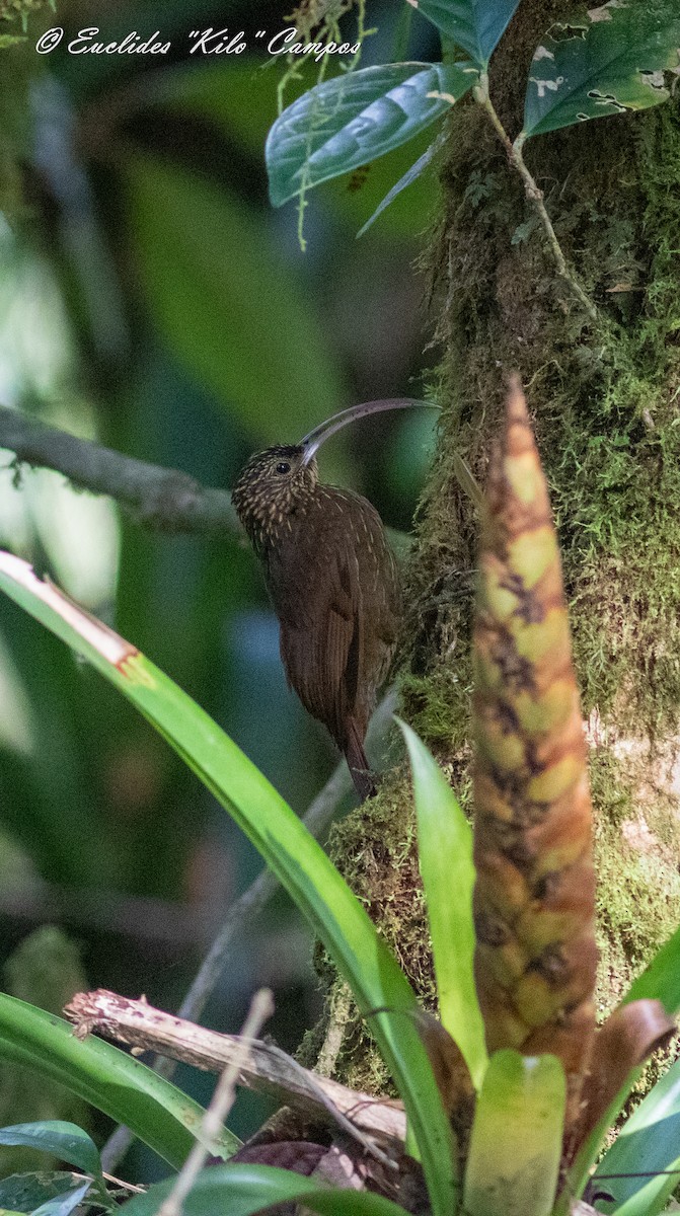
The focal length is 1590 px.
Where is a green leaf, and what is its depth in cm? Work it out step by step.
Location: (447, 901)
Opposite edges: (402, 723), (475, 1087)
Apparent span = sqrt((475 - 402)**2 + (1087 - 723)**2) = 371 px
Actual span ~ 14.1 cm
Distance from the camera = focal length * actual span / apparent span = 1590 * 14.1 / 371 = 60.4 cm
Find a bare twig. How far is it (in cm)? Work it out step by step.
Location: (249, 1071)
Opposite edges: (72, 1001), (405, 1130)
Apparent span = sqrt((405 - 72)**2 + (1130 - 1001)**2) = 357 px
Actual span ~ 13.5 cm
Distance from the camera = focal length * actual span / apparent span = 1590 * 13.5 / 357 = 60.1 cm
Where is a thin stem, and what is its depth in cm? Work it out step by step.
Location: (533, 195)
Opposite edges: (479, 78), (591, 318)
Apparent span = sqrt((591 - 479)**2 + (318 - 78)**2) = 265 px
Actual span ~ 12.3 cm
Distance from the camera = focal length * actual span / apparent span = 1590 * 12.3 / 265 = 73.8 cm
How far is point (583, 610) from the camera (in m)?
0.751
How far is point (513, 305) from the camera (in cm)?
79.9
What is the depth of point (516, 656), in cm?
53.4
